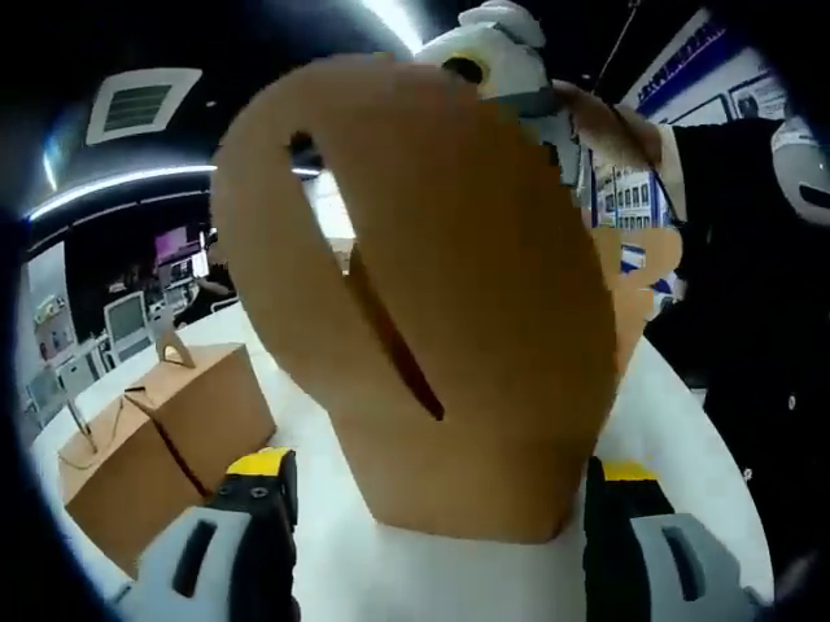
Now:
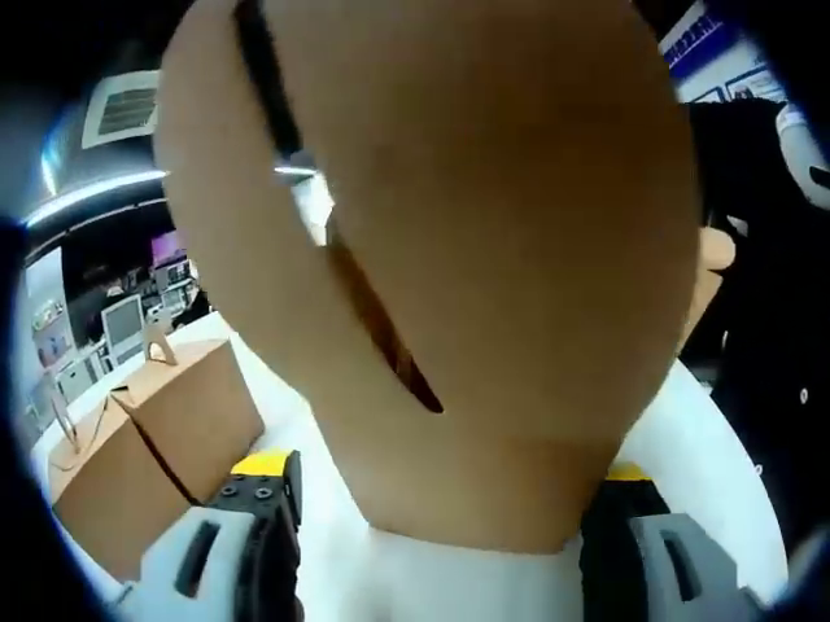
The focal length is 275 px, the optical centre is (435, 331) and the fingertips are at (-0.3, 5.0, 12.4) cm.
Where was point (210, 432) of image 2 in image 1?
[226, 432]
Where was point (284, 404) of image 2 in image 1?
[296, 406]
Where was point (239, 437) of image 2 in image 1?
[252, 437]
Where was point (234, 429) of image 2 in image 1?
[247, 429]
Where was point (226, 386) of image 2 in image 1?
[241, 389]
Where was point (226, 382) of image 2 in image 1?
[241, 385]
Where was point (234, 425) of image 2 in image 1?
[248, 426]
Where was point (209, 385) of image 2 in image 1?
[225, 387]
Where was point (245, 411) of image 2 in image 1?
[259, 412]
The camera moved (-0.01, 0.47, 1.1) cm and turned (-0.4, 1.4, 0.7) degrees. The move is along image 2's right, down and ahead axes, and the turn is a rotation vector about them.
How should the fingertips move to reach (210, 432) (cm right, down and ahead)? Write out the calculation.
Match in image 1: (226, 432)
Lens distortion: too large to triangulate
Estimated depth ≈ 13.2 cm
Right of the camera ≈ -15.6 cm
Down from the camera ≈ 6.9 cm
Offset = (right, down, depth) - fingertips = (-15.6, 6.9, 13.2) - (-0.3, 5.0, 12.4) = (-15.3, 1.9, 0.8) cm
Between the fingers? no
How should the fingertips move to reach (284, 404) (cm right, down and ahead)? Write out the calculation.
Match in image 1: (296, 406)
Lens distortion: too large to triangulate
Estimated depth ≈ 22.4 cm
Right of the camera ≈ -14.3 cm
Down from the camera ≈ 6.9 cm
Offset = (right, down, depth) - fingertips = (-14.3, 6.9, 22.4) - (-0.3, 5.0, 12.4) = (-14.0, 1.9, 10.0) cm
Between the fingers? no
